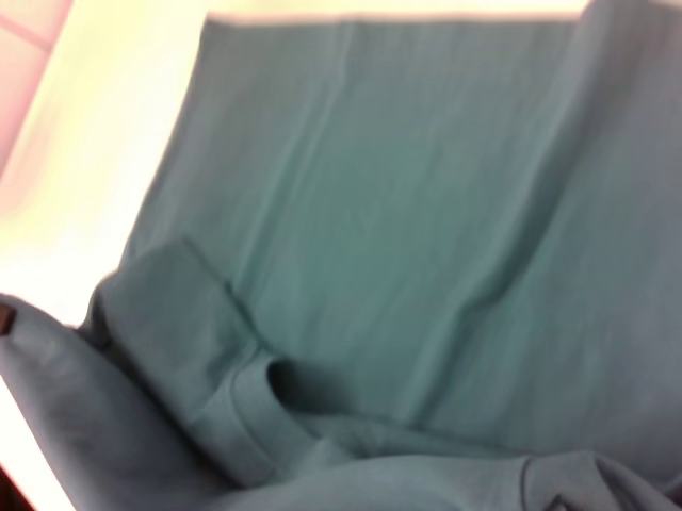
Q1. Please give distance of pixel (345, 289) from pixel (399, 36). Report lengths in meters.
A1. ~0.178 m

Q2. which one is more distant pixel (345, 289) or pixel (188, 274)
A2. pixel (188, 274)

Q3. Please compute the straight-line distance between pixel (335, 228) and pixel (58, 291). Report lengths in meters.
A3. ~0.370 m

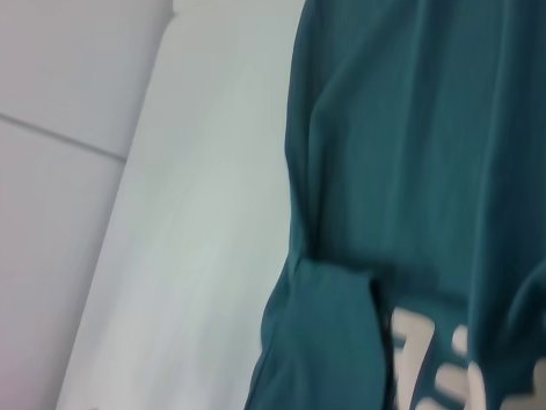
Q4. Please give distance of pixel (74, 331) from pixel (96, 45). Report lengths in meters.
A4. ~0.365 m

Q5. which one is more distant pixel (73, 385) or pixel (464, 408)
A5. pixel (73, 385)

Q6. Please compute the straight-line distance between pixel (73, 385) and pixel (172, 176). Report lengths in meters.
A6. ~0.284 m

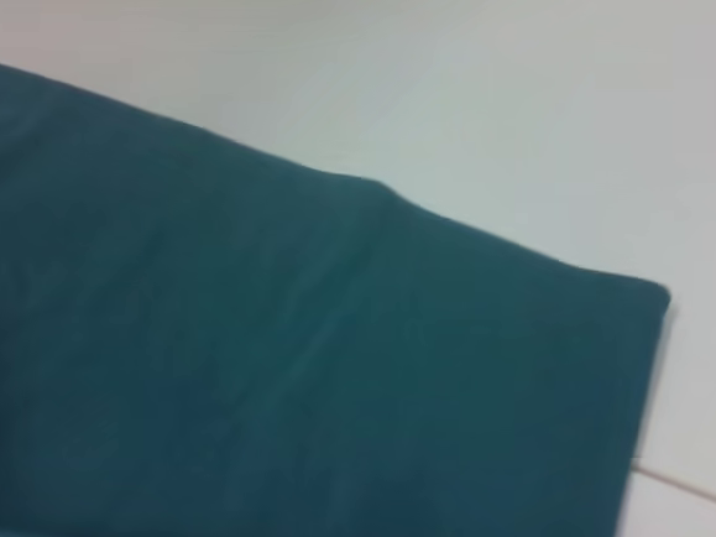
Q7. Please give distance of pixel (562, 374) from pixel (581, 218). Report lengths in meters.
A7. ~0.119 m

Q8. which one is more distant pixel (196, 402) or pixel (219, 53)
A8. pixel (219, 53)

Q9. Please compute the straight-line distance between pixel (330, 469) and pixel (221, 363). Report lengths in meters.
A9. ~0.070 m

